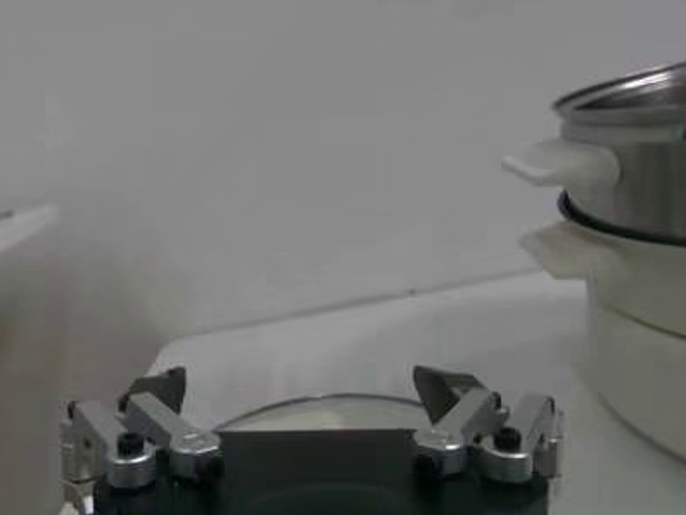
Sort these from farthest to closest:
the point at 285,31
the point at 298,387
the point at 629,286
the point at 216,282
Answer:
the point at 216,282, the point at 285,31, the point at 298,387, the point at 629,286

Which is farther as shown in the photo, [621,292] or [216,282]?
[216,282]

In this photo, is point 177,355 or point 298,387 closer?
point 298,387

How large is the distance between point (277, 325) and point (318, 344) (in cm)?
9.1

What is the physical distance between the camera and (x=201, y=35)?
61.3 cm

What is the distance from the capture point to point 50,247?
67.2 centimetres

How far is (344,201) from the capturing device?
0.674 meters

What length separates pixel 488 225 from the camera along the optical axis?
69.0cm

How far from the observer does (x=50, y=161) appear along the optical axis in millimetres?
642

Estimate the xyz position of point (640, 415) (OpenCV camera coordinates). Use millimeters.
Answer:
(186, 100, 386)

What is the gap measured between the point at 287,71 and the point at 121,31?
19.3cm

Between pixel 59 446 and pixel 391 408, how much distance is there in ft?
1.747

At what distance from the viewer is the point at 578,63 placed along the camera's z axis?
25.33 inches

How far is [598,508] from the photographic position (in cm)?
35.0

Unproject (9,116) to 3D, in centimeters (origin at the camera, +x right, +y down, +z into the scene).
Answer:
(-39.6, -16.7, 62.4)

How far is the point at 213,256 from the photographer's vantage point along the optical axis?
0.686m

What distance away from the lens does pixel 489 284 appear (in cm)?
69.0

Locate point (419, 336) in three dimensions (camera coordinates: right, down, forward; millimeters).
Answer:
(75, 80, 600)

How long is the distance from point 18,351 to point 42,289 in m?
0.099

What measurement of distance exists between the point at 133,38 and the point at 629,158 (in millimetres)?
517

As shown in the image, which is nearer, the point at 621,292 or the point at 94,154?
the point at 621,292

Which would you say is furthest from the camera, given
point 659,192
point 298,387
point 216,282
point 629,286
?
point 216,282

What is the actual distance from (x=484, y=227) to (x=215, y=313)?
343 millimetres
